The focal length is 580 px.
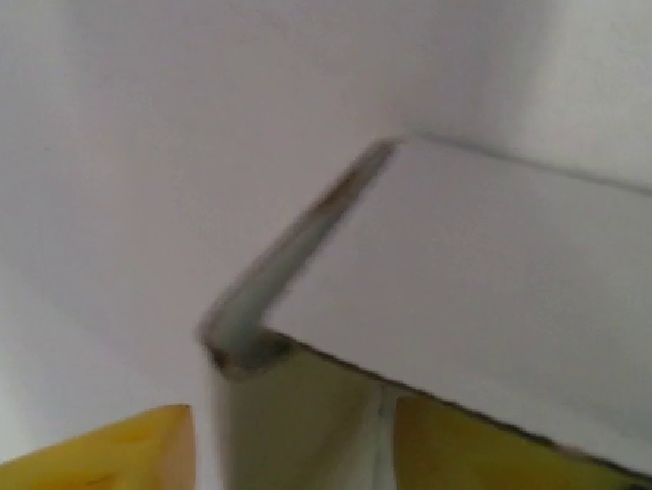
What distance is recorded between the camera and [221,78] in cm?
9.3

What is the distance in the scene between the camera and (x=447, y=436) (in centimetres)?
7.8

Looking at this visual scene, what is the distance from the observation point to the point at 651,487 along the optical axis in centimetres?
6.6

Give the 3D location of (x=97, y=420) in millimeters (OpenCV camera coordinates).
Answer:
(-76, 58, 187)

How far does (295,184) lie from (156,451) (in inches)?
1.86

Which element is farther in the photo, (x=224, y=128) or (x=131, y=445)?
(x=224, y=128)

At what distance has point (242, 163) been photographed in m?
0.10

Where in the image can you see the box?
(513,280)

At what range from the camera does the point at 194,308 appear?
129mm

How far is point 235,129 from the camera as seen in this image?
9.7 cm

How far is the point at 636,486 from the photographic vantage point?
6.7 centimetres

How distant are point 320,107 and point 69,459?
2.37 inches

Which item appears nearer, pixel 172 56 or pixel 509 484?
pixel 509 484

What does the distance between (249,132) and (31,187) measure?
0.236 feet

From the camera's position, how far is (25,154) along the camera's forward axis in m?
0.13

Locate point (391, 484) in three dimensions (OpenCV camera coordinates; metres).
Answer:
(0.014, 0.051, 0.126)
